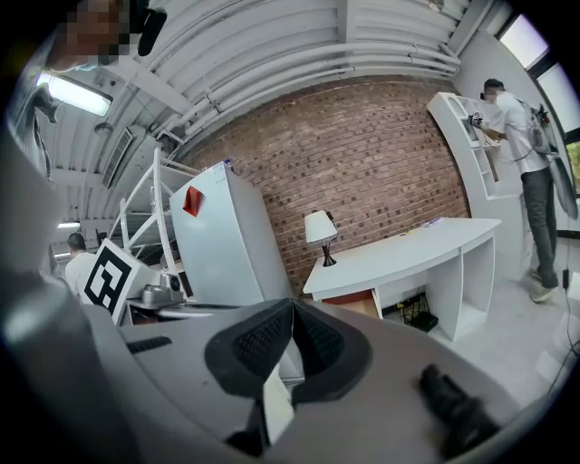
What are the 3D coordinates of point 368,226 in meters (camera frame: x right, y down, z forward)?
(0.670, -0.030, 1.123)

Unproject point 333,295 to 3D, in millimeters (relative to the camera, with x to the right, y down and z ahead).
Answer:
(207, 340, 646)

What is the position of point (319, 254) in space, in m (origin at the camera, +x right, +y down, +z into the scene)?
(0.242, 0.223, 1.212)

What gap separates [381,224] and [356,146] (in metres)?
0.763

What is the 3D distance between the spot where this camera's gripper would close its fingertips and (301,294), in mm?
1282

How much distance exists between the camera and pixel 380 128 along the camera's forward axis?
104.7 centimetres

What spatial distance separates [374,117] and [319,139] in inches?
26.05

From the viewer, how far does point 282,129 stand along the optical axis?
122.9 centimetres

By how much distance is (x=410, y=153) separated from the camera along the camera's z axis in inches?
39.42

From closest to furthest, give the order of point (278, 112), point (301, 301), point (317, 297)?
point (301, 301), point (317, 297), point (278, 112)

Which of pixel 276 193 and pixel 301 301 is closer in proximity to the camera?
pixel 301 301

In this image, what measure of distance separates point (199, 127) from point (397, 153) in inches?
83.84

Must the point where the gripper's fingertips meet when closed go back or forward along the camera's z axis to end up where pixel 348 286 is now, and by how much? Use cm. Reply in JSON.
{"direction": "forward", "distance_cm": 51.3}

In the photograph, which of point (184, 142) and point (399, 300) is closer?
point (399, 300)

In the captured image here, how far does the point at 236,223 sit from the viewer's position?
67.1 centimetres

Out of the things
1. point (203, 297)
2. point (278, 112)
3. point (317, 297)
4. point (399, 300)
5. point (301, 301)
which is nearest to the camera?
point (301, 301)

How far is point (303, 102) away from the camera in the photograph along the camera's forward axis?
117.3cm

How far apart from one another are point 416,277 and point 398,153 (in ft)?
3.744

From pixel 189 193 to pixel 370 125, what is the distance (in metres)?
1.659

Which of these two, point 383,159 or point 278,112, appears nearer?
point 383,159

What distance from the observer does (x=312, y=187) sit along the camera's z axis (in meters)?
1.203

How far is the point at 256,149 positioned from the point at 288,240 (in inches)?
39.03

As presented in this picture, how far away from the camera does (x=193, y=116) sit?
3.362ft

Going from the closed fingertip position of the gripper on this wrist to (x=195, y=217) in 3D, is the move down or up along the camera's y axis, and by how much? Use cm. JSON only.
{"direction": "up", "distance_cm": 12.7}

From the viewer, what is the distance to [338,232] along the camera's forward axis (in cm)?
117.5

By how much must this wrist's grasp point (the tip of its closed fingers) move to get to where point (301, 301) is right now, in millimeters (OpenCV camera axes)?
(14, 8, 1)

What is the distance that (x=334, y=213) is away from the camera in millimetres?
1175
